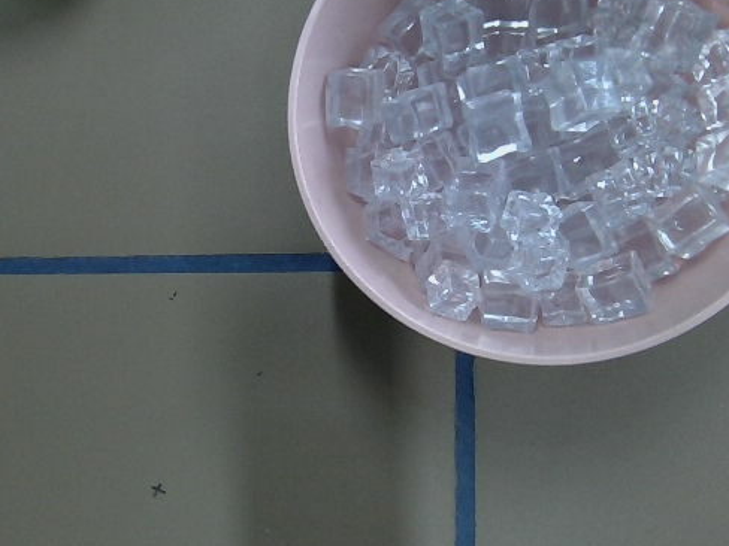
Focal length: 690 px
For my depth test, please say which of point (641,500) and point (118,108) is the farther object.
Point (118,108).

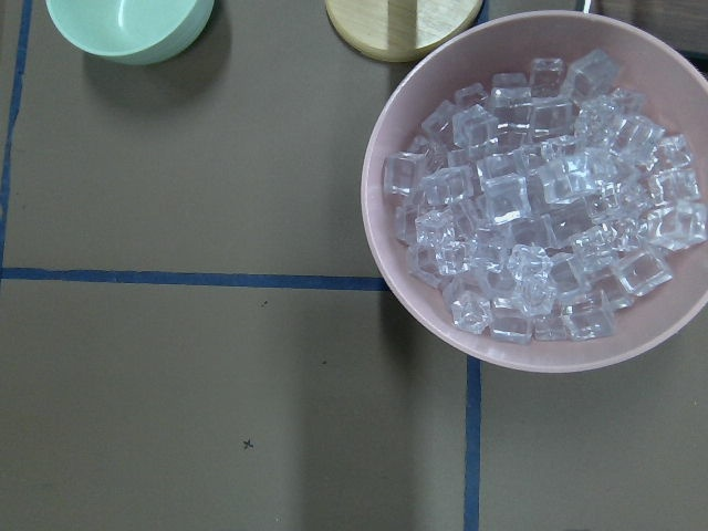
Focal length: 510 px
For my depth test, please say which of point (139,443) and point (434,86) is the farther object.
Point (139,443).

